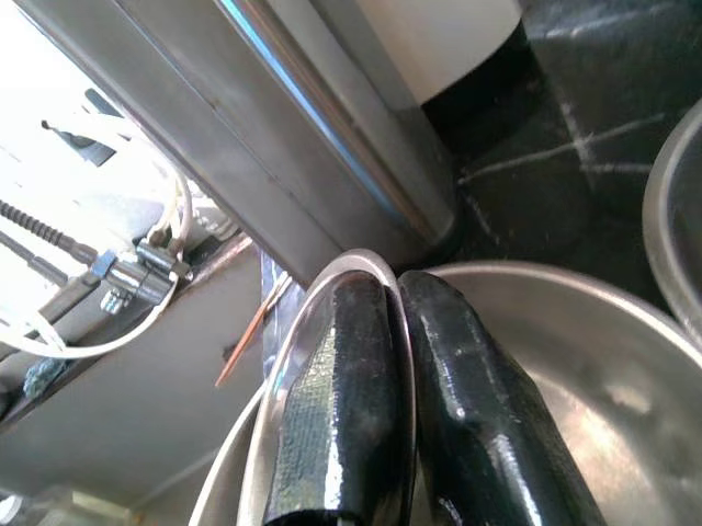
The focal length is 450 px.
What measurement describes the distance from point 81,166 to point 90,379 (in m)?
0.247

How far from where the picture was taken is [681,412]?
0.379 ft

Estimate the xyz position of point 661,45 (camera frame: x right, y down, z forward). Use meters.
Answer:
(0.178, -0.122, 0.248)

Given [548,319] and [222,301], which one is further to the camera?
[222,301]

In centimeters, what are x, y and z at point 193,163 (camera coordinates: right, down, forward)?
(-7.8, -4.6, 21.3)

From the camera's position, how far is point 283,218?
22.4 centimetres

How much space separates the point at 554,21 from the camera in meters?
0.341

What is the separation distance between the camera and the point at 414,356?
0.235 ft

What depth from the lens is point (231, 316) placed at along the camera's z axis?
48.8 centimetres

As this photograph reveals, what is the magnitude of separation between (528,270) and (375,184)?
0.085 meters

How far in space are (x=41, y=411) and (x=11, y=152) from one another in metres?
0.307

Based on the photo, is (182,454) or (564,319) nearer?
(564,319)

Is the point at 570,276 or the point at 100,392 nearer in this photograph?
the point at 570,276

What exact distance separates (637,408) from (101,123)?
19.17 inches

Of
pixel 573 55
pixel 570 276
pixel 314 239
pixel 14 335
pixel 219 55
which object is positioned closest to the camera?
pixel 570 276

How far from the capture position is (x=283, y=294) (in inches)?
12.66

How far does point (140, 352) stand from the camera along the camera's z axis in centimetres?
49.7

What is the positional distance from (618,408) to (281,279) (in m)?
0.247

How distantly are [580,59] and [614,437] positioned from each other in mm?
253

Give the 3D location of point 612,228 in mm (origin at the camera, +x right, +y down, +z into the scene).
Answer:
(113, -13, 188)

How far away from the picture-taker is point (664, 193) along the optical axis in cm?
14.5

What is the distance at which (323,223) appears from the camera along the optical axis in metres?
0.222

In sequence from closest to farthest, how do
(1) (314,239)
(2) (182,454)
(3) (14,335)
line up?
(1) (314,239)
(3) (14,335)
(2) (182,454)
